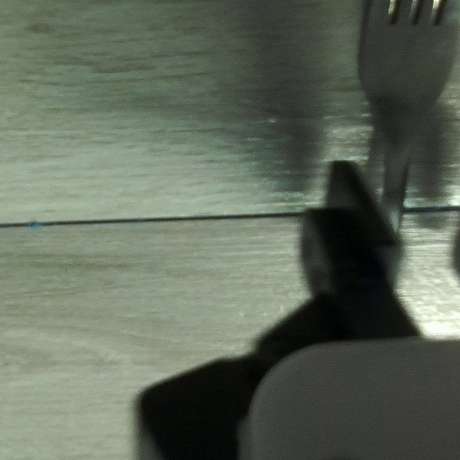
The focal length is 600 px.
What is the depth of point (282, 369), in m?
0.080
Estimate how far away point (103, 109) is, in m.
0.158
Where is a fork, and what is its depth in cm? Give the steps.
Location: (408, 64)
Edges: (360, 44), (451, 69)
Size in the image = sqrt((451 - 360)^2 + (69 - 44)^2) = 94 px
Actual size ≈ 2.4 cm
Depth = focal length * actual size / size in the image = 600 * 2.4 / 94 = 15.3 cm
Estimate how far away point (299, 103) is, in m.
0.157
